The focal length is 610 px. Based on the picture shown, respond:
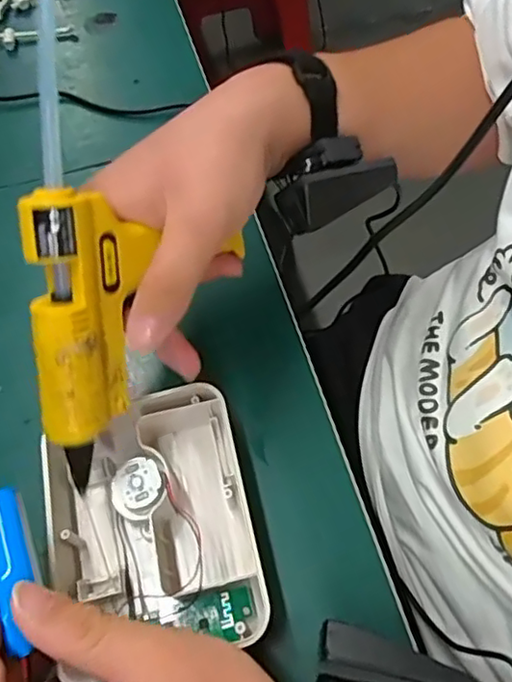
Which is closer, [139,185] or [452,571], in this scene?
[139,185]

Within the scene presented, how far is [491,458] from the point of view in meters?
0.354

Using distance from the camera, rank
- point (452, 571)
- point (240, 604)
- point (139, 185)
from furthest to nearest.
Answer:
point (452, 571) > point (240, 604) > point (139, 185)

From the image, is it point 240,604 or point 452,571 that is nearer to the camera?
point 240,604

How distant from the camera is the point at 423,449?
39.9 centimetres

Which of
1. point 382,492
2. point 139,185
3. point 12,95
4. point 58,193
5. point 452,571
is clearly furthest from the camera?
point 12,95

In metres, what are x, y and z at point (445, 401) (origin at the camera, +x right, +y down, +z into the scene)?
(0.121, 0.037, 0.397)

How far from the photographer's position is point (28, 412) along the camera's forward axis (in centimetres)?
38.2

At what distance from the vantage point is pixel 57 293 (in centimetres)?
27.4

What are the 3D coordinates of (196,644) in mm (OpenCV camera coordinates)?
(-24, 121, 263)

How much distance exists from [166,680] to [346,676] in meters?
0.077

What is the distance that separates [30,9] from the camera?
0.566m

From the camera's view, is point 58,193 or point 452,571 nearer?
point 58,193

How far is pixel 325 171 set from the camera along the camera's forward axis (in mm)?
323

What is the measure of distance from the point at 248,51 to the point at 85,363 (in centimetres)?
159.7

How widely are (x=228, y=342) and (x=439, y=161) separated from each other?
0.200m

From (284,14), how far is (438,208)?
4.428ft

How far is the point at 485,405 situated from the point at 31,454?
0.274 meters

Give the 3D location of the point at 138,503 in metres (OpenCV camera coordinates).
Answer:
(-0.059, 0.080, 0.318)

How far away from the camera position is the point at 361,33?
1.671 metres

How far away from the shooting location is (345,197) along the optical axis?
33.0 centimetres

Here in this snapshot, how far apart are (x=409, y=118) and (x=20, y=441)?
1.079 feet

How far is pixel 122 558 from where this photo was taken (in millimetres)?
332
